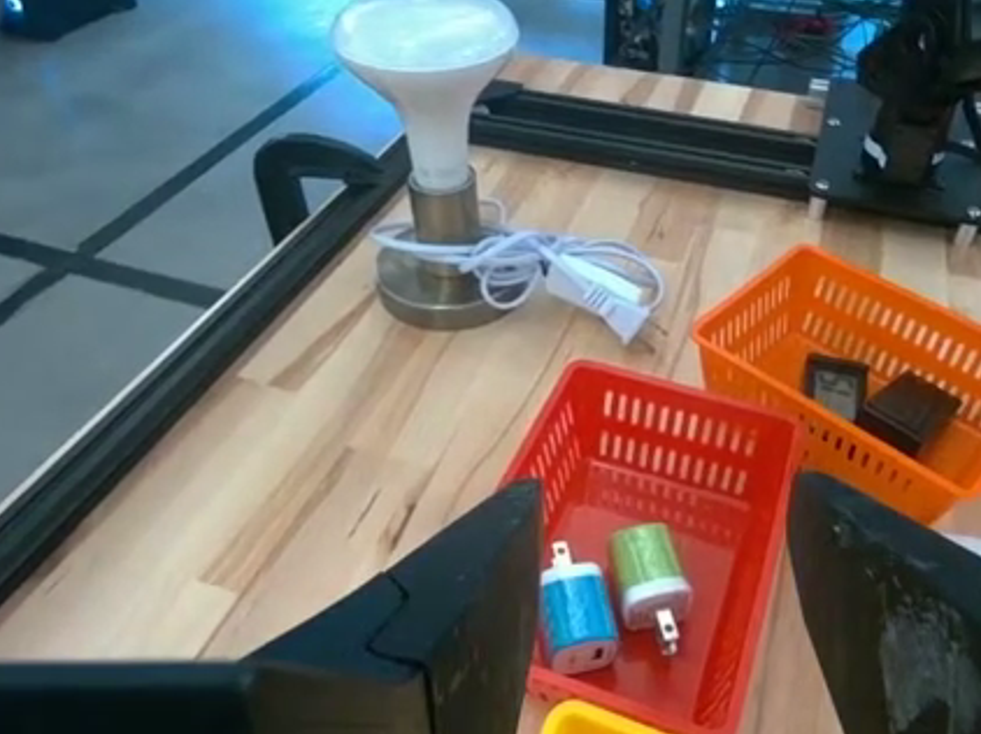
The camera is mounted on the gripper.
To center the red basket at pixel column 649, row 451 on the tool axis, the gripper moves 0.011 metres right and 0.105 metres down.
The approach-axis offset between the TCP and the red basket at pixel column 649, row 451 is 0.242 metres.
